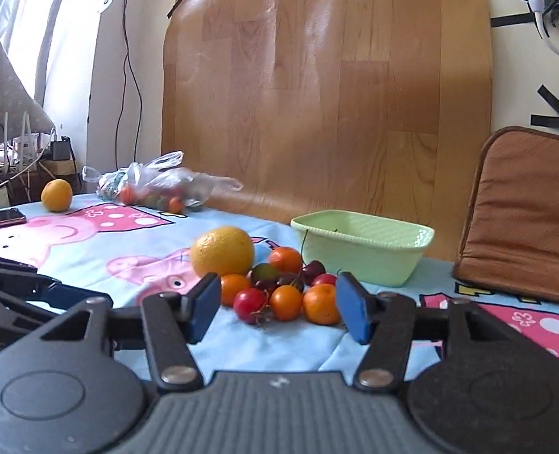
What's the range from the camera to the large yellow-orange citrus at 222,256? Say it as you would aloud. thirty-one centimetres
Compare the spot at pixel 388,215 with the spot at pixel 523,293: which one is closer to the camera? the spot at pixel 523,293
How far back from the lens is the pale green basket at 363,247? Say it as you would aloud. thirty-six centimetres
Along the viewing direction, how far away is the spot at pixel 372,70? Say it as you would aloud. fifty-one centimetres
How far back from the lens is the spot at pixel 163,134? Say it as you would aloud. eighty-three centimetres
